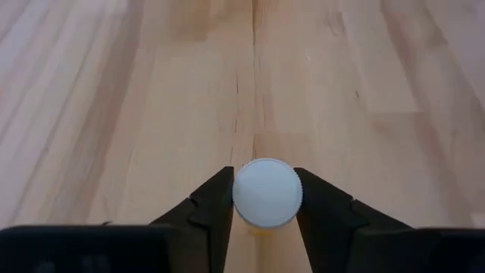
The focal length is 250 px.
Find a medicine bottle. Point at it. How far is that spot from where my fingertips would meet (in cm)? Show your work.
Where the fingertips would meet: at (267, 182), depth ≈ 11.0 cm
Medicine bottle: at (267, 192), depth ≈ 9.4 cm
Ahead = object depth - fingertip depth = 9.4 - 11.0 = -1.6 cm
Right of the fingertips ≈ -0.1 cm
Down from the fingertips ≈ 0.1 cm
Total distance = √(ahead² + right² + down²) = √((-1.6)² + (-0.1)² + 0.1²) = 1.6 cm
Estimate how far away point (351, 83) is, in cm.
20.4
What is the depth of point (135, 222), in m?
0.15
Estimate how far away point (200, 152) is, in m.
0.17
